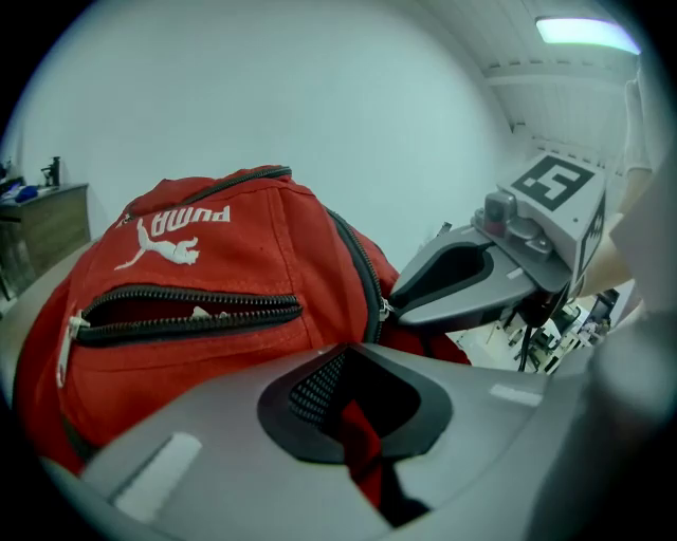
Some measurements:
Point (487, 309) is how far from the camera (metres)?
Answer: Point (487, 309) sits about 0.073 metres away.
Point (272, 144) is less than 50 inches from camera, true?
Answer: Yep.
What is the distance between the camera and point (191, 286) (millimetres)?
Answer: Somewhere near 62 millimetres.
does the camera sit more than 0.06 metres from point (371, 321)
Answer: Yep.
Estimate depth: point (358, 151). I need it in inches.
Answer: Looks like 29.8 inches.
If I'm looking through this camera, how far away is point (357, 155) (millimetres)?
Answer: It's 768 millimetres away.
